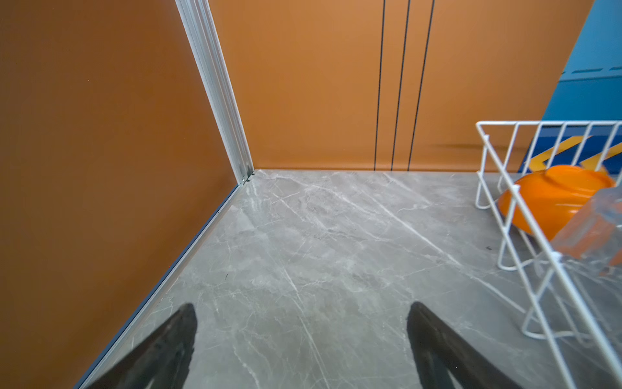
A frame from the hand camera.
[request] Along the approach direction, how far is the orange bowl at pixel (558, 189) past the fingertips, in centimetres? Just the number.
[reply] 17
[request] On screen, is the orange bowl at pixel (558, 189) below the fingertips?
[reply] no
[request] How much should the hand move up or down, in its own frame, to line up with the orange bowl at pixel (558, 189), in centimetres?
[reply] 3 down
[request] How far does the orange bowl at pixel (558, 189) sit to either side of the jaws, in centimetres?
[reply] 31 right
